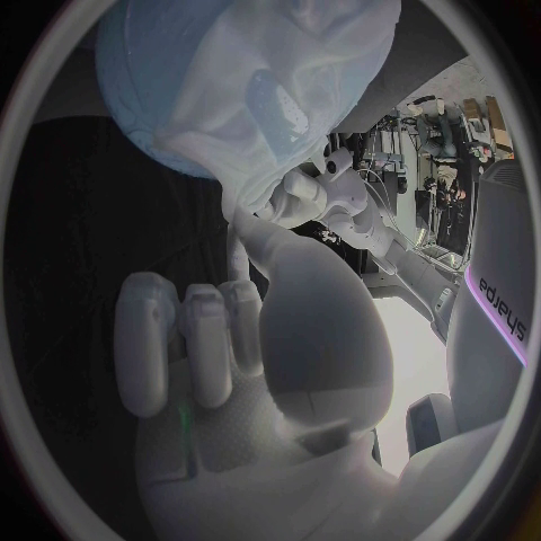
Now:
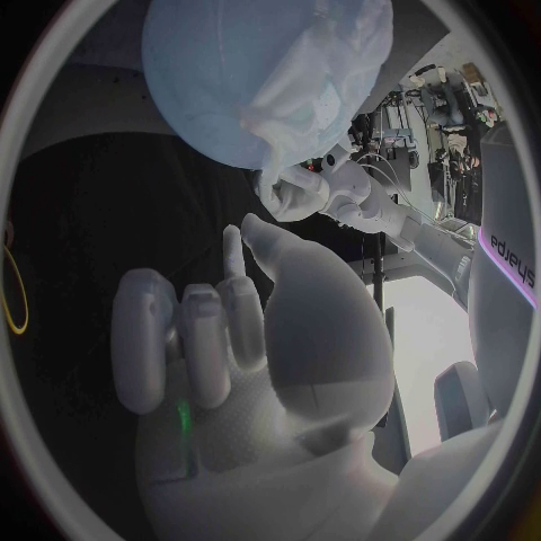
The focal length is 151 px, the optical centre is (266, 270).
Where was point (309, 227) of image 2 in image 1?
hidden
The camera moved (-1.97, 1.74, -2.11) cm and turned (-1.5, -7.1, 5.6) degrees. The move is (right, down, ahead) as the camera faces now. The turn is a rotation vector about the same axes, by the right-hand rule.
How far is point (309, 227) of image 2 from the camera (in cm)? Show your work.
Same point in image 1: hidden, so can't triangulate
Depth by eye ≈ 302.8 cm
